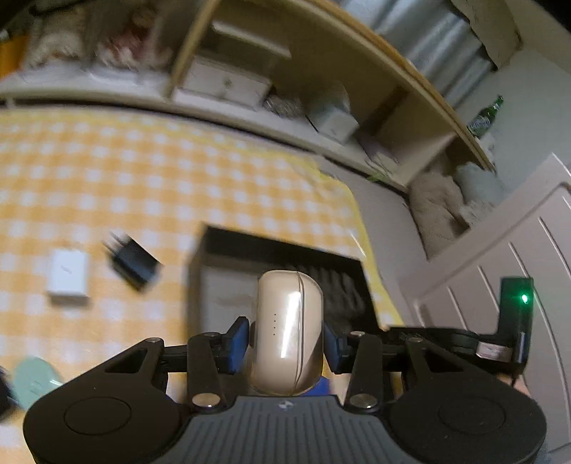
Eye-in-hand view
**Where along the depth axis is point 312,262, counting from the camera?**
Around 29.8 cm.

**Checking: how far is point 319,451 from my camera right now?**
About 4.4 cm from the camera.

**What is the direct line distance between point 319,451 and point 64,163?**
Around 35.0 cm, point to point.

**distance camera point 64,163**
Around 21.6 cm.

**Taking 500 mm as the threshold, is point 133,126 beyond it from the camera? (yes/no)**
no

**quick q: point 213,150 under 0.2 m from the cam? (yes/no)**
no

